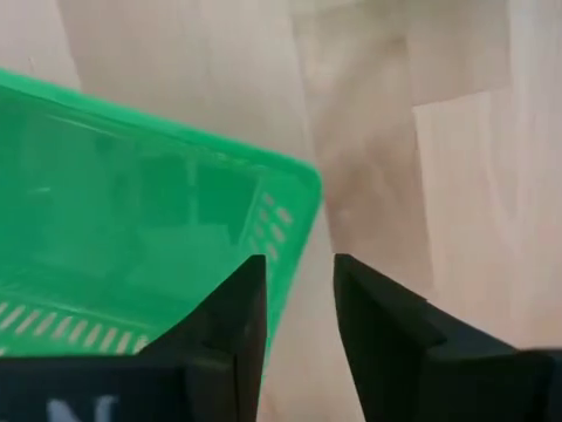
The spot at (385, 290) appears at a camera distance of 82mm.
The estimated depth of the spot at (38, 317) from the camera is 175mm.
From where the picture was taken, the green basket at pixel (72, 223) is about 169mm away.
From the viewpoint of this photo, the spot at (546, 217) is 188mm away.
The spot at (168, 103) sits 164mm from the camera.
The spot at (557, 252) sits 193mm from the camera.
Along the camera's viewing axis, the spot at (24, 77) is 151mm out.
